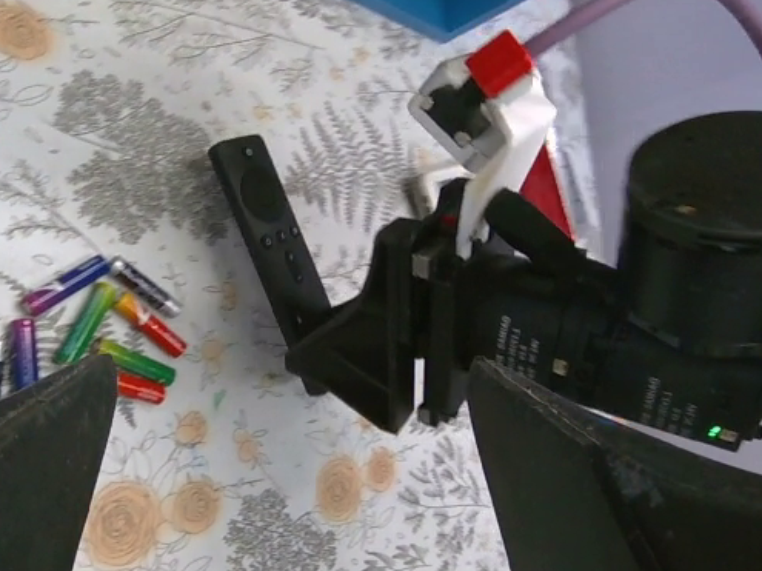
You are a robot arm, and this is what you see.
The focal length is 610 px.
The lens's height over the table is 10.9in.
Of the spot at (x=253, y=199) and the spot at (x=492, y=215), the spot at (x=492, y=215) is higher.
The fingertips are 6.5in off the table.
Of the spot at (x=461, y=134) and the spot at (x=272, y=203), the spot at (x=272, y=203) is lower.
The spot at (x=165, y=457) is 0.0in above the table.
